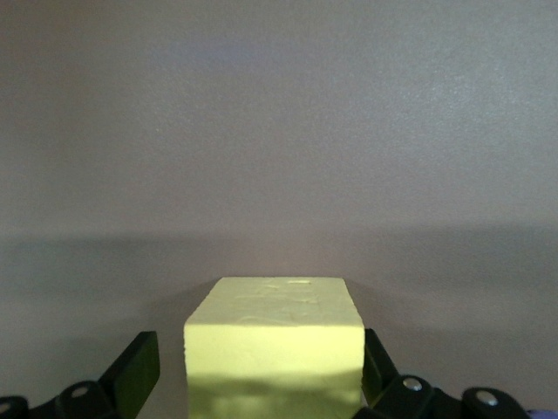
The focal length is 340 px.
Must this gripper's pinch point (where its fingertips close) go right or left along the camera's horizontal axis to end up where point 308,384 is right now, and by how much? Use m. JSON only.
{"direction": "right", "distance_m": 0.020}

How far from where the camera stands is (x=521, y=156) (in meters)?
0.165

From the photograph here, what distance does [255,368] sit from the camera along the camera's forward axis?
117mm

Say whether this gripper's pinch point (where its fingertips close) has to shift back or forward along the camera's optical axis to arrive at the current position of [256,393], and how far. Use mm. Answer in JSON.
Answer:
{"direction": "back", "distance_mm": 46}

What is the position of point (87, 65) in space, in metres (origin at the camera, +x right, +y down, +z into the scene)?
(-0.099, -0.074, 0.171)

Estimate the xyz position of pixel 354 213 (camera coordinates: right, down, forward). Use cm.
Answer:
(3.7, 0.1, 17.1)

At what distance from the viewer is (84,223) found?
0.179m

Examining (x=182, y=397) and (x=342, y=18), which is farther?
(x=182, y=397)

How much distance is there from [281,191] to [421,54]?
9.6cm

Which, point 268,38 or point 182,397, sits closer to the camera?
point 268,38

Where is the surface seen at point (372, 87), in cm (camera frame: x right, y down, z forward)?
(4.5, -6.1, 16.5)

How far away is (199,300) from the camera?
179mm

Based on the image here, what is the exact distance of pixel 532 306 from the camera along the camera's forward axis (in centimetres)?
17.1

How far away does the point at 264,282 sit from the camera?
167 millimetres

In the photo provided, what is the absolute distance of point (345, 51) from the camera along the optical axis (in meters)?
0.164

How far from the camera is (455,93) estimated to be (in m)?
0.164

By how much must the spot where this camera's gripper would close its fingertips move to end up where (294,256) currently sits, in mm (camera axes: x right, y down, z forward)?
(18, -36, 11)

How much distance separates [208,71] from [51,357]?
0.179 metres

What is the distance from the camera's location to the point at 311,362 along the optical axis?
0.116 metres

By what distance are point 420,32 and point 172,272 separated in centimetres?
17.4

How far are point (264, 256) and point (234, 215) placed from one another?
0.026m

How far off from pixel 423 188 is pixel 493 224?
0.040 meters

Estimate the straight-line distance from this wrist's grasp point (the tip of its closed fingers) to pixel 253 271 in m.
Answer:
0.031

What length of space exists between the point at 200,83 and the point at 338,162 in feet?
0.262
